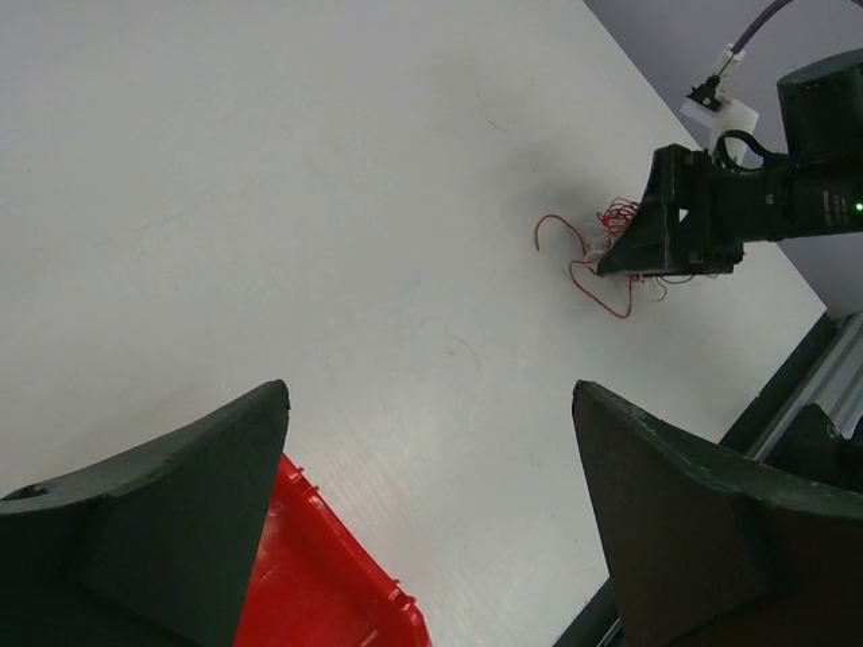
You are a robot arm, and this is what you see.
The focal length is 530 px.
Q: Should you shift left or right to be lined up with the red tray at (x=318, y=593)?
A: left
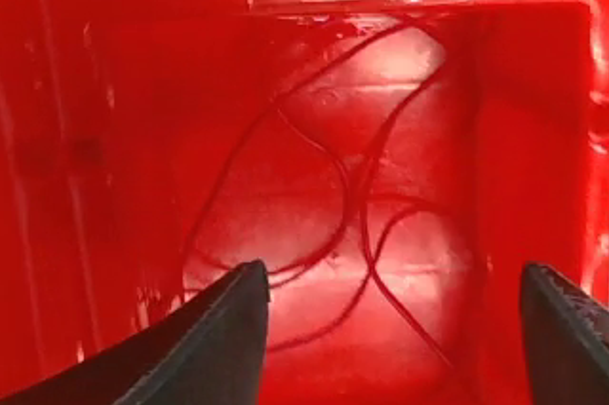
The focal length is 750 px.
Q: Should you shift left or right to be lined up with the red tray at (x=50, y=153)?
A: left
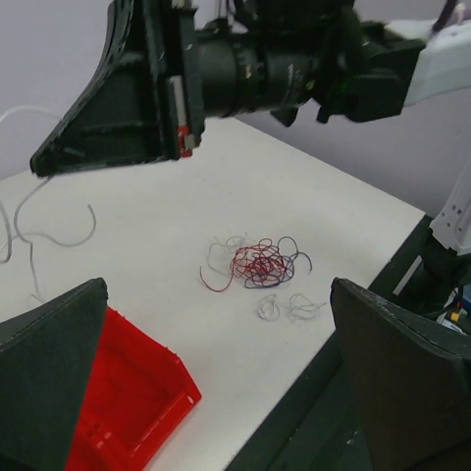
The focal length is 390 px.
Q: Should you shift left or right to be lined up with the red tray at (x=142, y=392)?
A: left
